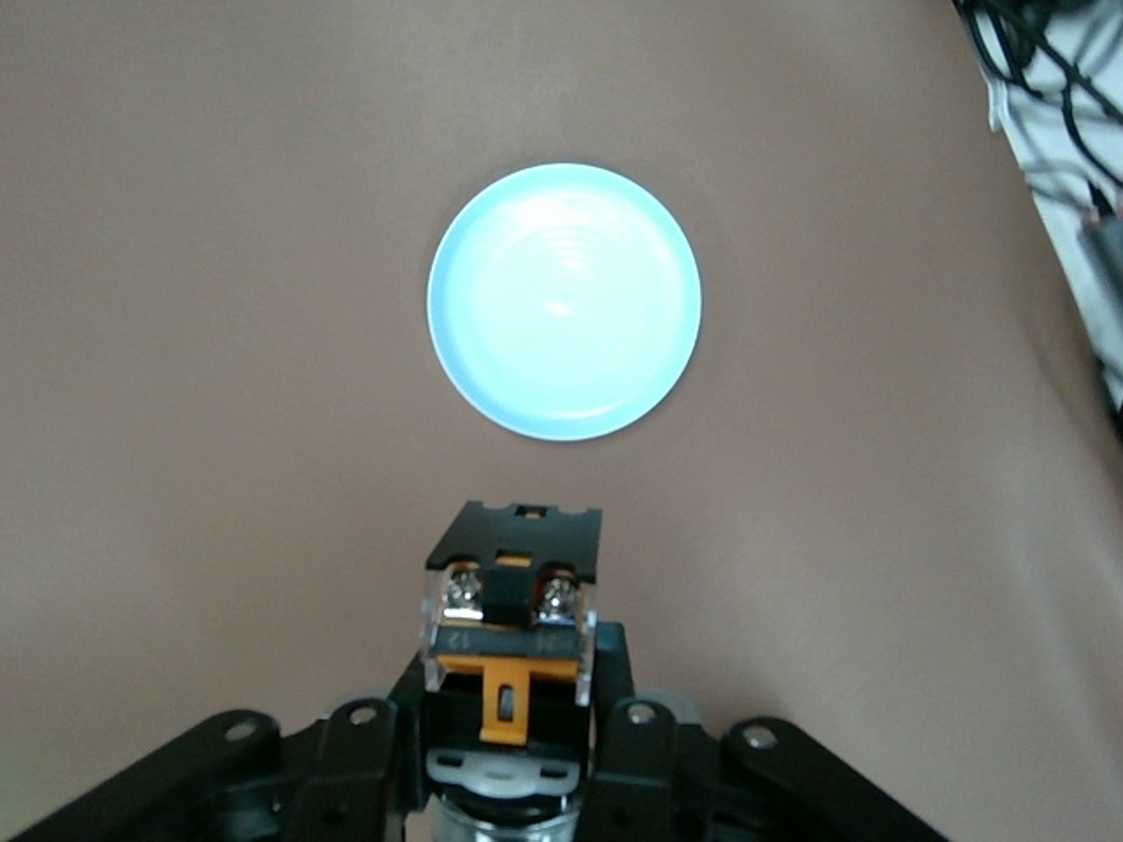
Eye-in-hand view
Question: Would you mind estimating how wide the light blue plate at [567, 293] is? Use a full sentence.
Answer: The light blue plate at [567, 293] measures 0.185 metres across.

